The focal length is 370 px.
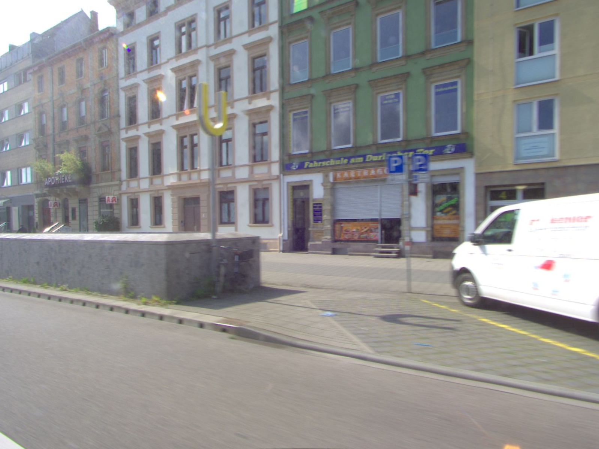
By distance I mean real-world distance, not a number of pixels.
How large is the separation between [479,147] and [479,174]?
1022mm

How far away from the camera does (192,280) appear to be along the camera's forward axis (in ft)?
28.1

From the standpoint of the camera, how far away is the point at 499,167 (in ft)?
45.5

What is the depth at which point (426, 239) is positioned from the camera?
621 inches

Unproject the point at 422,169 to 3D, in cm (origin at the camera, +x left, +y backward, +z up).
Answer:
(-522, -1556, 223)

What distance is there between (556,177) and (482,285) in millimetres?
9412

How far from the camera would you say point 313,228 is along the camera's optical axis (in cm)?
1831

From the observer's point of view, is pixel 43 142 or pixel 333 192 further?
pixel 43 142

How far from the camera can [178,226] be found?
2402cm

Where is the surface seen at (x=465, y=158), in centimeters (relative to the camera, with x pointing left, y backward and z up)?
(-654, -1455, 249)

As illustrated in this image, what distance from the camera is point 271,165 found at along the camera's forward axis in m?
19.7

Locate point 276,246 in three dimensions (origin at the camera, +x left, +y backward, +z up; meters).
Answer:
(1.23, -19.45, -1.10)

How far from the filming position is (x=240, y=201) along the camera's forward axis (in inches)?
821

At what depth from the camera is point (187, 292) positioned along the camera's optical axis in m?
8.38

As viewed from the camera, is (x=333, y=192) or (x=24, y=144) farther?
(x=24, y=144)

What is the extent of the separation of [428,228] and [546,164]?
476cm

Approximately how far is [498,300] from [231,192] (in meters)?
17.2

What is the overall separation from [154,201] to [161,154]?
153 inches

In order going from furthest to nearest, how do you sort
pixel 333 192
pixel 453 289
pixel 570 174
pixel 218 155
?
pixel 218 155 > pixel 333 192 > pixel 570 174 > pixel 453 289

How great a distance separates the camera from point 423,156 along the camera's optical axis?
606 inches

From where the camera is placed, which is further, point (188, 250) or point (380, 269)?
point (380, 269)

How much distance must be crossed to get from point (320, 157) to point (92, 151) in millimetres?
20260

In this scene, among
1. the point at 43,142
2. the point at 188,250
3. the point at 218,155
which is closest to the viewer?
the point at 188,250
